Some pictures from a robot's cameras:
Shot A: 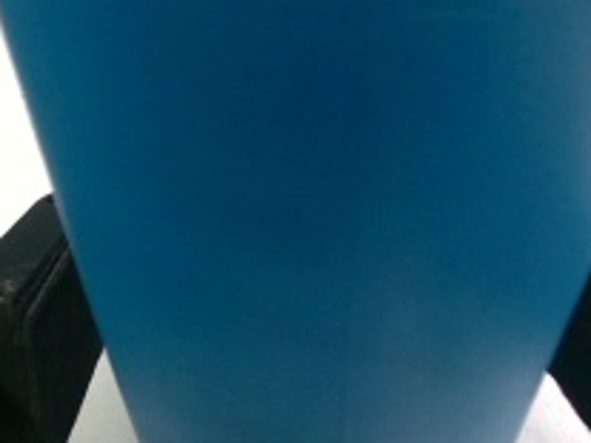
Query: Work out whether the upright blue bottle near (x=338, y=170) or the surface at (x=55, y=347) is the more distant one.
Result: surface at (x=55, y=347)
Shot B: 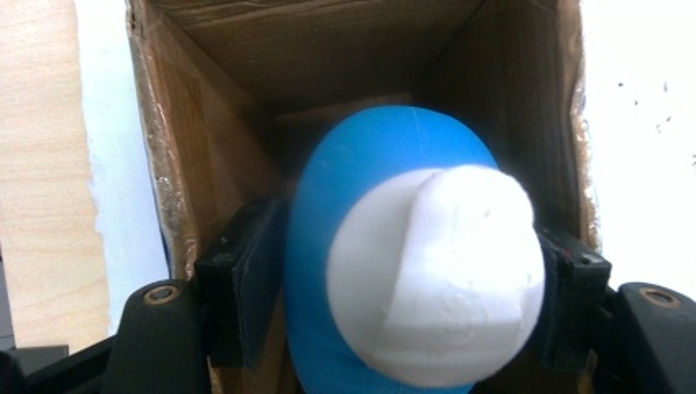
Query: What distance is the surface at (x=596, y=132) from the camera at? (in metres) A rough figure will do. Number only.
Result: 0.24
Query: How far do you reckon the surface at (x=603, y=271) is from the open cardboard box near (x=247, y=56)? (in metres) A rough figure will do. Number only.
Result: 0.11
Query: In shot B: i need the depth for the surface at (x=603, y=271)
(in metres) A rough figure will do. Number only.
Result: 0.07
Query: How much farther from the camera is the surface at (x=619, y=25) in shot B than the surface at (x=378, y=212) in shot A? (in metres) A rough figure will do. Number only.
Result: 0.20
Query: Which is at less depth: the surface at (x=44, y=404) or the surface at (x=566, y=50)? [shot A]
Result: surface at (x=566, y=50)
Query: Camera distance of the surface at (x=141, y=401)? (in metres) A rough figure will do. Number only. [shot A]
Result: 0.07
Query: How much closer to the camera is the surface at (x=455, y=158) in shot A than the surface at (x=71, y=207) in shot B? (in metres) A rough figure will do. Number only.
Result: 0.21
